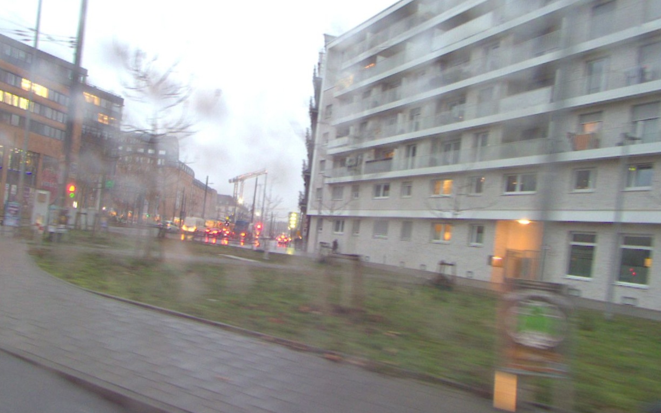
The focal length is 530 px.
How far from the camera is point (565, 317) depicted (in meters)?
5.58

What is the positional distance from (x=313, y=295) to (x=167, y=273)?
3760 millimetres

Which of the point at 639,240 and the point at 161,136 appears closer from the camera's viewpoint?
the point at 161,136

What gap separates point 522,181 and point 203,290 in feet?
87.1

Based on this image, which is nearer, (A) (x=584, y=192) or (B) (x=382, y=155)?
(A) (x=584, y=192)

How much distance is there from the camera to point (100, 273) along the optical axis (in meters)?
11.5

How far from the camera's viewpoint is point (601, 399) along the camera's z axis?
635cm

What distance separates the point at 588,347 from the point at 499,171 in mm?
25397

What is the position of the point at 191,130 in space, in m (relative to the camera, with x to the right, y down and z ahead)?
(-3.64, -1.90, 13.75)

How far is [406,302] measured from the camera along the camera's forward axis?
14.0 meters

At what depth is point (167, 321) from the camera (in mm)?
7139

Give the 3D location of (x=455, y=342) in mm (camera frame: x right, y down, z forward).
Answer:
(2031, 2176, 9012)

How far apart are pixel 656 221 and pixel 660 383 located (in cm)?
2056

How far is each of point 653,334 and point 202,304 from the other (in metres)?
12.0

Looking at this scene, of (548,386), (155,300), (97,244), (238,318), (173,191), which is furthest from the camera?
(173,191)

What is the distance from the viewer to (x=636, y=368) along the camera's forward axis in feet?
29.0

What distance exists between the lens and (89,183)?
105 feet

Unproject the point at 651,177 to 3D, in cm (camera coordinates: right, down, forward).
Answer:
(1489, -122, 2740)

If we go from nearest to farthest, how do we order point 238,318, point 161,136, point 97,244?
point 238,318 → point 161,136 → point 97,244

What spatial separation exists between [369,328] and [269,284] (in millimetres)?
5728

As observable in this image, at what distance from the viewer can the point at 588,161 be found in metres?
29.6

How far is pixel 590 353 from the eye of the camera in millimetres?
9663

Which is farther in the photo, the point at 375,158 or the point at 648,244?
the point at 375,158
